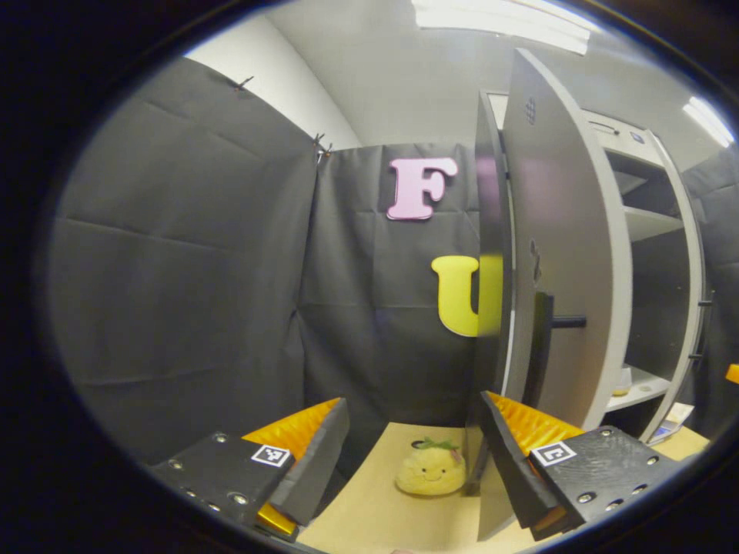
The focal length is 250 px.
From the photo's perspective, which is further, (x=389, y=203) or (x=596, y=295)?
(x=389, y=203)

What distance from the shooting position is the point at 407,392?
88.8cm

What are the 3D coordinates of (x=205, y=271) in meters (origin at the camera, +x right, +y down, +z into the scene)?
(-0.457, -0.015, 0.568)

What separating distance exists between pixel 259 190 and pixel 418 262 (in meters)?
0.663

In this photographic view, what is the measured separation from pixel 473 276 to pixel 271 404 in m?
0.905

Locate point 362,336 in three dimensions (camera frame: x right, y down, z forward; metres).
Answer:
(-0.033, 0.256, 0.910)

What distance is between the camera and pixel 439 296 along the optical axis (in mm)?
878

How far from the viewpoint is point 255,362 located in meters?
0.693

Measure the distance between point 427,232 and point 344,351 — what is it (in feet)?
2.006

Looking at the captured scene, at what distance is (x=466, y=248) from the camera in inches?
34.79

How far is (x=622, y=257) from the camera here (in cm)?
8.9

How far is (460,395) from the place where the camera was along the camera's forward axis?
857 millimetres

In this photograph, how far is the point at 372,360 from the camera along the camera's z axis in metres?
0.902

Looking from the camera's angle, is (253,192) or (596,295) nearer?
(596,295)

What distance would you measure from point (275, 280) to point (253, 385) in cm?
41.7

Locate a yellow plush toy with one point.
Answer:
[430,471]

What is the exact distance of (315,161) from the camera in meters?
1.057
